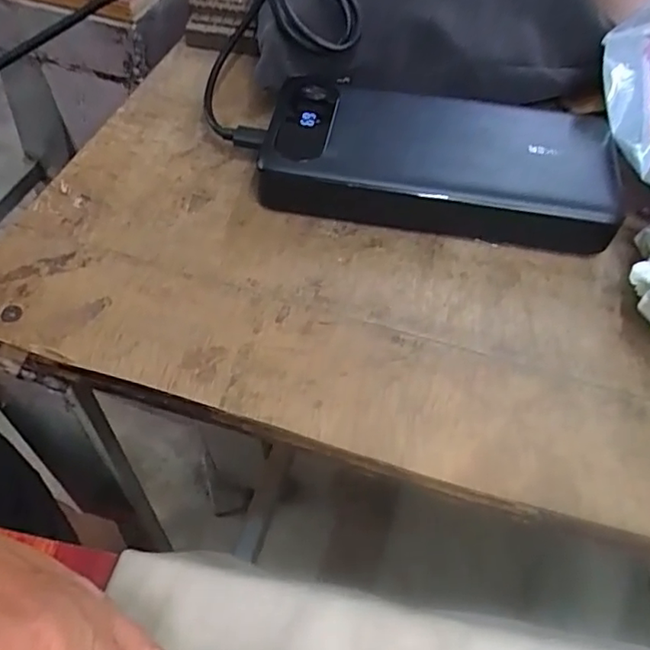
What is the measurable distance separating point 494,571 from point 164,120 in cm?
27.3

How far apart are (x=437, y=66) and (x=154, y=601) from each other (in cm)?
26.3

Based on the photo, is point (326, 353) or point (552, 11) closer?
point (326, 353)

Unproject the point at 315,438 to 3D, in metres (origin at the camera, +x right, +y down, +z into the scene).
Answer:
(-0.003, 0.039, 0.206)

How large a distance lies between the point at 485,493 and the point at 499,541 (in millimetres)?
97

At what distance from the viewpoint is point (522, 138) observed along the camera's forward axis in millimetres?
266

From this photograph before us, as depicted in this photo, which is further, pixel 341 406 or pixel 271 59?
pixel 271 59

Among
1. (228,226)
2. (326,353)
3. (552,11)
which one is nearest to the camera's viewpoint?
(326,353)

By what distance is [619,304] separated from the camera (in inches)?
9.73

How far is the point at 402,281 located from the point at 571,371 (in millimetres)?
74

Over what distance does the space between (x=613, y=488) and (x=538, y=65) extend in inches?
8.37

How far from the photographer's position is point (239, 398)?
0.212m

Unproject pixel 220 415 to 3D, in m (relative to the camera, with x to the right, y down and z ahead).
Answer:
(-0.037, 0.032, 0.213)

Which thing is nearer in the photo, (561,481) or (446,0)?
(561,481)

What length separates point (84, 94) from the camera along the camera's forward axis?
0.524 metres

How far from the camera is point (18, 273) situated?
9.46 inches

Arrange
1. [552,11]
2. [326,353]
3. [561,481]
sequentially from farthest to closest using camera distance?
[552,11] > [326,353] > [561,481]

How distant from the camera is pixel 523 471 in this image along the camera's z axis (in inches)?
7.95

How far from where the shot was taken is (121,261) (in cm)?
24.7

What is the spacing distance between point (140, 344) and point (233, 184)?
0.092 metres

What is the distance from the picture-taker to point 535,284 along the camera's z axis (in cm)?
25.1

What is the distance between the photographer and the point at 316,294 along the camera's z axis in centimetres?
24.1

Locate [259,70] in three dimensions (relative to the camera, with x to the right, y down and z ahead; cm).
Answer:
(-3.1, -12.2, 28.7)
